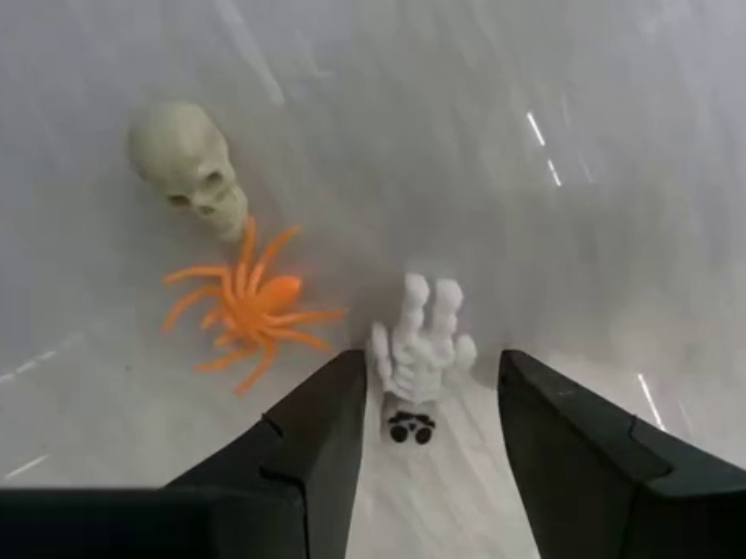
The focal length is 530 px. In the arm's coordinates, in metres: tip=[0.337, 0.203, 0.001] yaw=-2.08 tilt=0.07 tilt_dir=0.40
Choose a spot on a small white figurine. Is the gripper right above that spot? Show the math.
Small white figurine: pixel (422, 359)
Where the gripper would land: (442, 376)
Gap right in the image: about -0.005 m
Gap up in the image: about 0.004 m
Image right, in the arm's axes = (cos(yaw), sin(yaw)) = (cos(-2.08), sin(-2.08)) = (-0.487, -0.873)
Image up, in the arm's axes = (-sin(yaw), cos(yaw)) = (0.873, -0.487)
Move = gap right * image right + gap up * image up = -0.005 * (-0.487, -0.873) + 0.004 * (0.873, -0.487) = (0.006, 0.002) m
Target = tip + move = (0.337, 0.203) + (0.006, 0.002) = (0.343, 0.205) m
Length of the move = sqrt(0.006^2 + 0.002^2) = 0.006 m
Lined up (within 0.02 m)? 0.006 < 0.02, so yes
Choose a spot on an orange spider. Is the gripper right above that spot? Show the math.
Orange spider: pixel (250, 307)
Where the gripper would land: (442, 376)
Gap right in the image: about -0.040 m
Gap up in the image: about 0.014 m
Image right, in the arm's axes = (cos(yaw), sin(yaw)) = (cos(-2.08), sin(-2.08)) = (-0.487, -0.873)
Image up, in the arm's axes = (-sin(yaw), cos(yaw)) = (0.873, -0.487)
Move = gap right * image right + gap up * image up = -0.040 * (-0.487, -0.873) + 0.014 * (0.873, -0.487) = (0.032, 0.028) m
Target = tip + move = (0.337, 0.203) + (0.032, 0.028) = (0.369, 0.231) m
Length of the move = sqrt(0.032^2 + 0.028^2) = 0.043 m
Lined up (within 0.02 m)? 0.043 >= 0.02, so no
